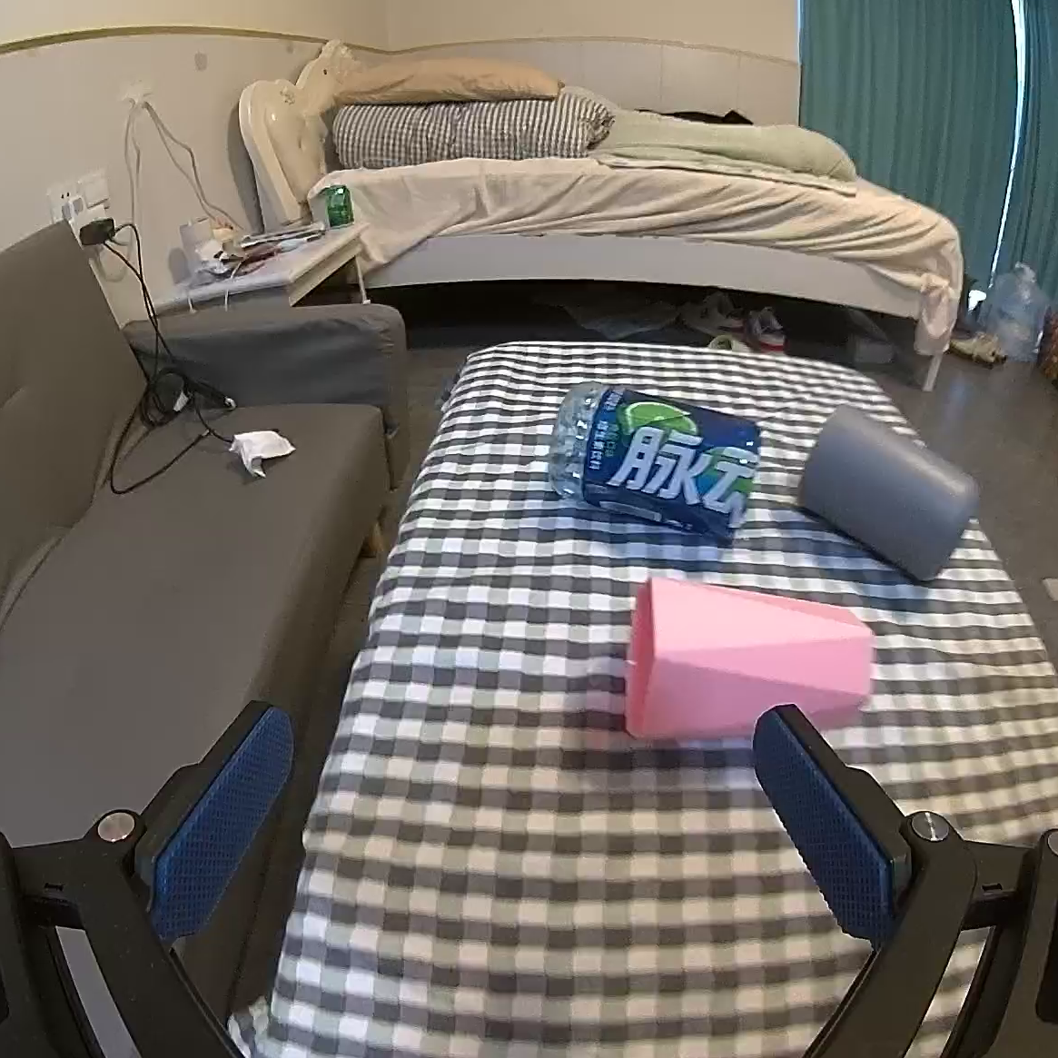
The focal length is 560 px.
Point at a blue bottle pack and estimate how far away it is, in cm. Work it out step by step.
Location: (631, 453)
Endpoints: (553, 430), (752, 485)
Apparent span = sqrt((752 - 553)^2 + (485 - 430)^2) = 206 px
Physical span: about 10.8 cm
Depth = focal length * physical span / apparent span = 560 * 10.8 / 206 = 29.4 cm
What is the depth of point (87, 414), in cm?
70.8
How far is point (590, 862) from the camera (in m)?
0.186
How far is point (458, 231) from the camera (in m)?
1.367
